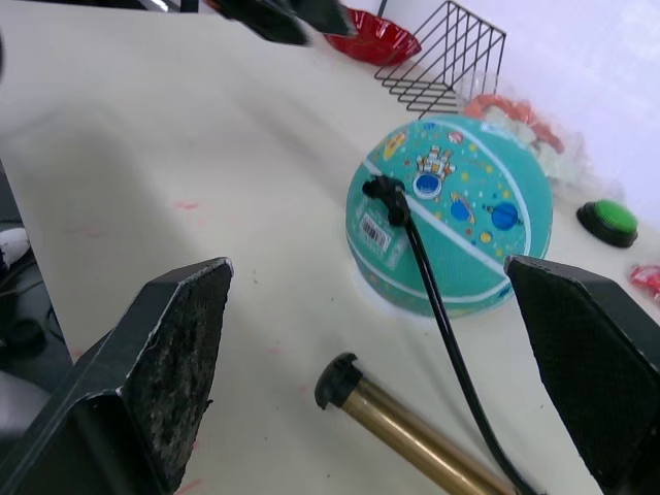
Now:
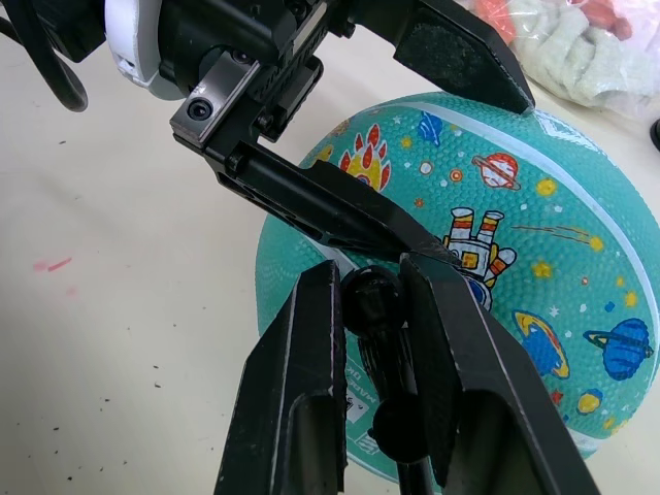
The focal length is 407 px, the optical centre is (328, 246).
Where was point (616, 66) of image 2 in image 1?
[552, 163]
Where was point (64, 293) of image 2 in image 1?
[193, 221]
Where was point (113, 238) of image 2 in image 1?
[223, 199]
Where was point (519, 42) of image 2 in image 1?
hidden
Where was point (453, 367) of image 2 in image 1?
on the gripper
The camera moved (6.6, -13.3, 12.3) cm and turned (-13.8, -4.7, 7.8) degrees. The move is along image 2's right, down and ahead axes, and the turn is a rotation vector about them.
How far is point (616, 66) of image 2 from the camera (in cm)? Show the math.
In image 1: (552, 163)
Lens distortion: small
Corrected for the turn = (552, 163) rotated by (13.8, 4.7, -7.8) degrees = (600, 8)
Disparity in y = 8 - 66 = -58 px
Pixels from centre = 8 - 246 = -238 px
Depth = (focal length * move down - pixels from centre * move ahead) / disparity = (407 * (-13.3) - (-238) * 12.3) / (-58) = (-5413.1 - (-2927.4)) / (-58) = -2485.7 / (-58) = 42.9 cm
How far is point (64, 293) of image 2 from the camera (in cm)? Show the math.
In image 1: (193, 221)
Lens distortion: small
Corrected for the turn = (193, 221) rotated by (13.8, 4.7, -7.8) degrees = (216, 138)
Disparity in y = 138 - 293 = -155 px
Pixels from centre = 138 - 246 = -108 px
Depth = (focal length * move down - pixels from centre * move ahead) / disparity = (407 * (-13.3) - (-108) * 12.3) / (-155) = (-5413.1 - (-1328.4)) / (-155) = -4084.7 / (-155) = 26.4 cm
